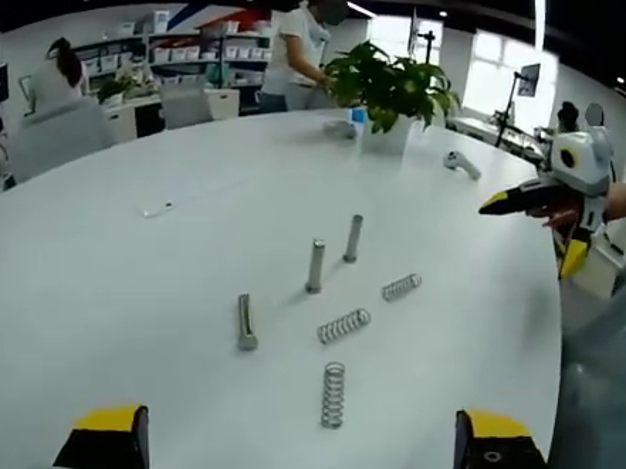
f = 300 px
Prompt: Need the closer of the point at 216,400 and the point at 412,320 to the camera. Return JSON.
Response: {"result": "point at 216,400"}

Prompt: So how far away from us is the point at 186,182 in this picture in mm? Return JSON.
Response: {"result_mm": 535}

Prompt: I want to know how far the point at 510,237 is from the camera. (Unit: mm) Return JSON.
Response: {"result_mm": 479}

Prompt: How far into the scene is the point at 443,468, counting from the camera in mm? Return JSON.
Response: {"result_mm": 149}

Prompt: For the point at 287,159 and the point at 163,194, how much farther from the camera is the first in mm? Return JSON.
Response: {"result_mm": 210}

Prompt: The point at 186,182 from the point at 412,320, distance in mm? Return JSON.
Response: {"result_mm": 467}

